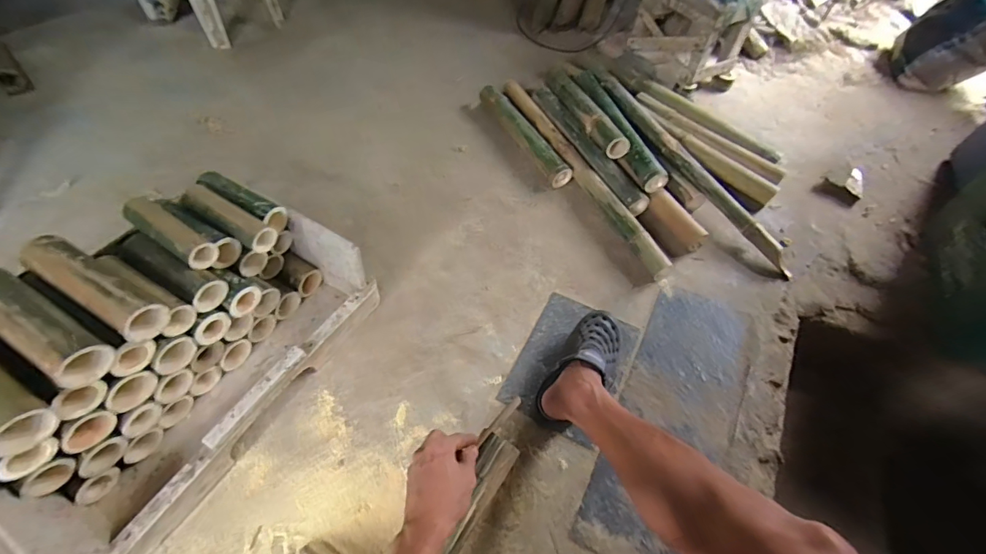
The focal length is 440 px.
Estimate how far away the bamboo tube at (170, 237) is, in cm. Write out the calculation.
Opposite edges: (126, 201), (212, 264)
Physical span: about 18.0 cm
Span in pixels = sqrt((212 - 126)^2 + (264 - 201)^2) = 107 px
Depth = focal length * physical span / span in pixels = 440 * 18.0 / 107 = 74.0 cm
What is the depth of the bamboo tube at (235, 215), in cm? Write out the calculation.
Opposite edges: (186, 189), (273, 248)
Physical span: about 19.2 cm
Span in pixels = sqrt((273 - 186)^2 + (248 - 189)^2) = 105 px
Depth = focal length * physical span / span in pixels = 440 * 19.2 / 105 = 80.5 cm
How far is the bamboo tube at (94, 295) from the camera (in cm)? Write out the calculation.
Opposite edges: (26, 244), (160, 332)
Physical span: about 24.0 cm
Span in pixels = sqrt((160 - 26)^2 + (332 - 244)^2) = 160 px
Depth = focal length * physical span / span in pixels = 440 * 24.0 / 160 = 66.0 cm
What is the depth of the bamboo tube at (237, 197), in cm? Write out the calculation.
Opposite edges: (201, 173), (287, 225)
Physical span: about 19.6 cm
Span in pixels = sqrt((287 - 201)^2 + (225 - 173)^2) = 100 px
Depth = focal length * physical span / span in pixels = 440 * 19.6 / 100 = 86.2 cm
